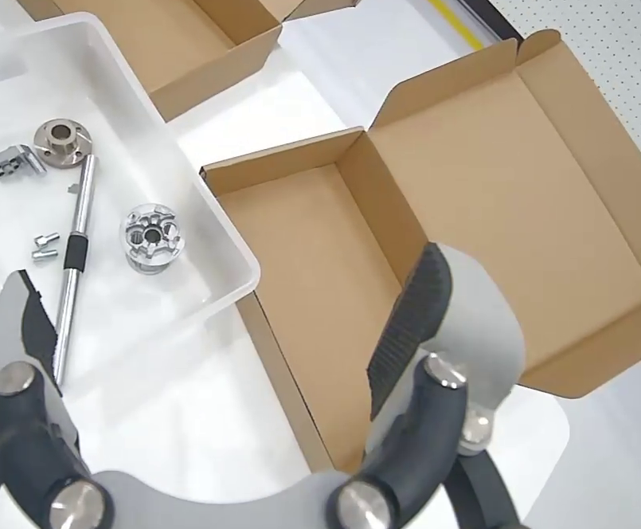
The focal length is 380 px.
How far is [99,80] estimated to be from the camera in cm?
34.5

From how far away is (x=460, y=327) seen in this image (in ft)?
0.288

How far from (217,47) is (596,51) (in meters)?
1.775

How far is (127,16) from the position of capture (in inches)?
15.54

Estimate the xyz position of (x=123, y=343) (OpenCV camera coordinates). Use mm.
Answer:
(-175, 74, 320)

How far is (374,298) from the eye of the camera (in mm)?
459

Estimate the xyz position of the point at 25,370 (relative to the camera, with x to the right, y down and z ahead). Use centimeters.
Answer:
(-6.2, 2.3, 7.1)

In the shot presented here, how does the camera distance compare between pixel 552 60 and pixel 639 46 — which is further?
pixel 639 46

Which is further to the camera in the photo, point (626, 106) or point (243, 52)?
point (626, 106)

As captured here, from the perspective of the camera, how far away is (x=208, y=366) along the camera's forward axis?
0.352 m

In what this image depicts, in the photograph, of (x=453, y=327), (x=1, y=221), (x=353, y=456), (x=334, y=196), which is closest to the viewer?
(x=453, y=327)

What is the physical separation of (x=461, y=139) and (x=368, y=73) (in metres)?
1.183

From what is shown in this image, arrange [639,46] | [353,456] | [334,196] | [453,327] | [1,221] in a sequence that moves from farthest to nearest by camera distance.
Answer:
[639,46] > [334,196] > [353,456] > [1,221] > [453,327]

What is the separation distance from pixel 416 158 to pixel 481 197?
8.3 cm

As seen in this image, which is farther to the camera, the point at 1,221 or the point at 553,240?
the point at 553,240

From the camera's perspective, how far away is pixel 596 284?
46.3 centimetres

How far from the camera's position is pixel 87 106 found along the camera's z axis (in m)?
0.349

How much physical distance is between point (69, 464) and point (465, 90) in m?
0.507

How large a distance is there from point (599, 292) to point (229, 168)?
1.364ft

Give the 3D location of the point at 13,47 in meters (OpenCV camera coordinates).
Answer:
(-0.270, -0.191, 0.268)

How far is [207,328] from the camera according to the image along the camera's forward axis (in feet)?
1.178

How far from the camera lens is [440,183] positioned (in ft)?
1.478

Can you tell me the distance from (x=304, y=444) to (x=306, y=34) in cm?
145.5
